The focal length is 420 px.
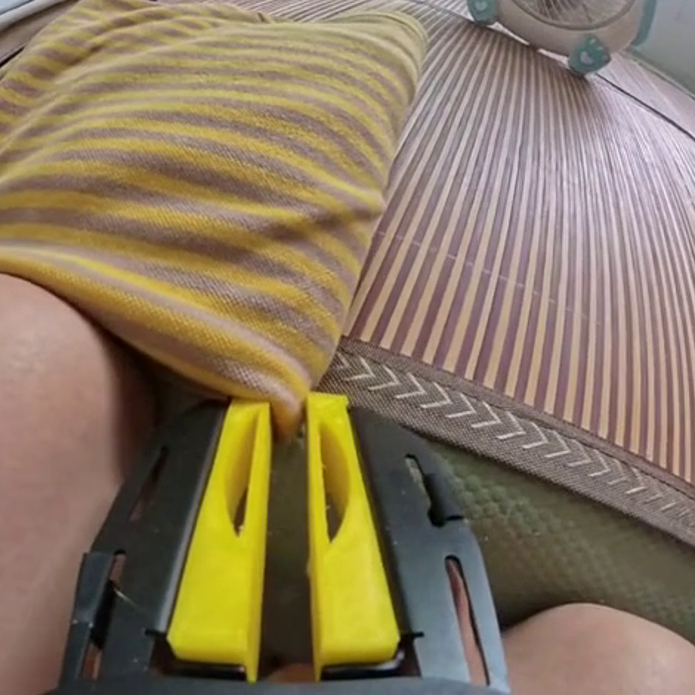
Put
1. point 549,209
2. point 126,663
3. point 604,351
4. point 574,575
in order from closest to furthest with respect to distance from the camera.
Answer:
point 126,663 < point 574,575 < point 604,351 < point 549,209

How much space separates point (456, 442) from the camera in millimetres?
189

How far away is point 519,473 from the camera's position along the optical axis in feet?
0.616

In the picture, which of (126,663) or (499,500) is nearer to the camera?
(126,663)

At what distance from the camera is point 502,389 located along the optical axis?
0.669 feet

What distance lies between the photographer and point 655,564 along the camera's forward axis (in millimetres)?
175

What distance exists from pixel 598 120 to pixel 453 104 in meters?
0.249

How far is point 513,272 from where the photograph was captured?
24.5 cm

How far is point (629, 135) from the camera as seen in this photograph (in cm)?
45.0

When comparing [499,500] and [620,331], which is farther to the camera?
[620,331]

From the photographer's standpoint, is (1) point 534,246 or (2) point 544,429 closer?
(2) point 544,429

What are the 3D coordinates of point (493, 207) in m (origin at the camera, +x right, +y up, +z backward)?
(0.101, 0.097, -0.274)

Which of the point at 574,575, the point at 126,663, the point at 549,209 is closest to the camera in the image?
the point at 126,663

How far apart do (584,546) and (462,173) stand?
0.829 ft

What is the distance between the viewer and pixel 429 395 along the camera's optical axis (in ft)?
0.648

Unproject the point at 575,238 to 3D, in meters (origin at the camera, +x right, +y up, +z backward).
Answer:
(0.165, 0.082, -0.276)

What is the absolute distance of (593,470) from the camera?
18.9 cm

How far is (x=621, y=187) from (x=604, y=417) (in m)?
0.273

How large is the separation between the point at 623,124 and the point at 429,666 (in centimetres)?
66.6

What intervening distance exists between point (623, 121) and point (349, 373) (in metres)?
0.590

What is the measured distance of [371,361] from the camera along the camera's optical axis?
201mm

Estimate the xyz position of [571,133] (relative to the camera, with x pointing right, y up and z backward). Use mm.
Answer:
(244, 234, -390)

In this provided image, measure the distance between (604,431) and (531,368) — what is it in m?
0.053
